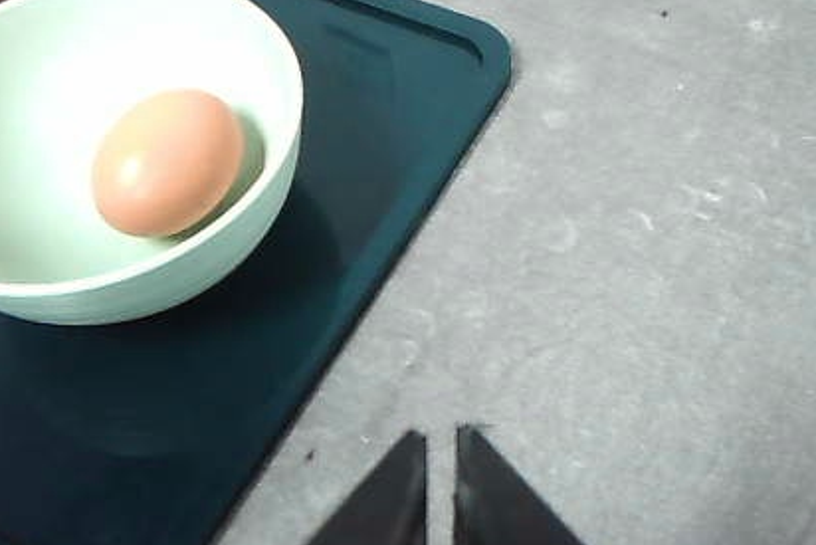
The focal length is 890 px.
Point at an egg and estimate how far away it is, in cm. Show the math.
Position in the image: (169, 157)
Edge pixels: (94, 162), (240, 162)
Apparent size = 240 - 94 = 146 px
Physical size ≈ 4.6 cm
Distance from the camera = focal length · physical size / apparent size = 890 · 4.6 / 146 = 28.0 cm
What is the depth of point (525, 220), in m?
0.33
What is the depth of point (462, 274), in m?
0.32
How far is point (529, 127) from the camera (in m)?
0.35
